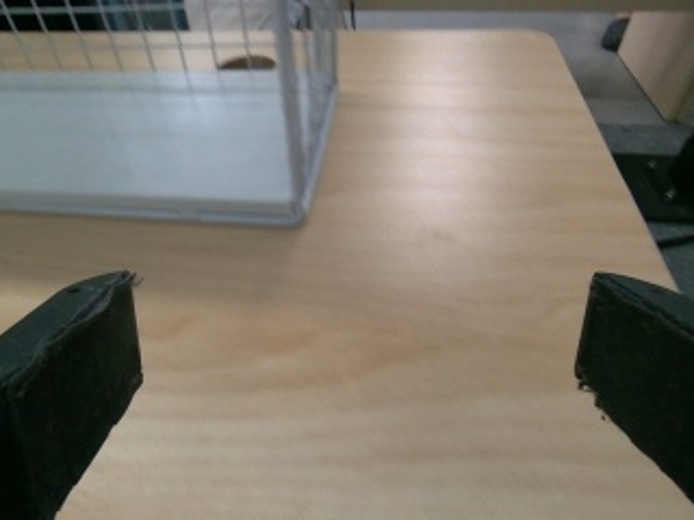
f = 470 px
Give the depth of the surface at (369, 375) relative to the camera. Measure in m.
0.181 metres.

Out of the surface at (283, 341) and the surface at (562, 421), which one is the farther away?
The surface at (283, 341).

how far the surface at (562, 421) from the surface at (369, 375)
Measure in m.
0.069 metres.

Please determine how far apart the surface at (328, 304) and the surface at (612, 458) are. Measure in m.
0.116 metres.

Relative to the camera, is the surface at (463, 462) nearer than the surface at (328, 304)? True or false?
True.

